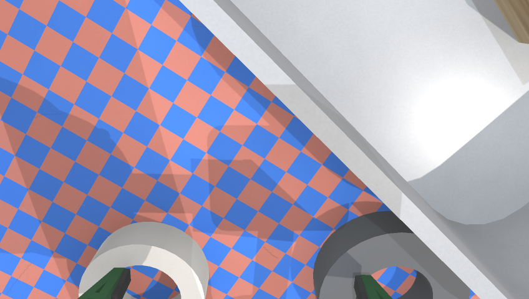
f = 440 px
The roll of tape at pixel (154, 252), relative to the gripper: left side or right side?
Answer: Horizontally, the roll of tape at pixel (154, 252) is offset from the gripper to the left.
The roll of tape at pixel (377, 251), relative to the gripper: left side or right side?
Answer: Horizontally, the roll of tape at pixel (377, 251) is offset from the gripper to the right.
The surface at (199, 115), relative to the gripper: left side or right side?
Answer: Horizontally, the surface at (199, 115) is offset from the gripper to the left.
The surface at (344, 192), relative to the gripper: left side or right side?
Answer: Horizontally, the surface at (344, 192) is offset from the gripper to the right.
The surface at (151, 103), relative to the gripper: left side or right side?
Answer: Horizontally, the surface at (151, 103) is offset from the gripper to the left.
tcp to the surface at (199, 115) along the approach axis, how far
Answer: Along where the gripper points, the separation between its tips and the surface at (199, 115) is 0.9 in.
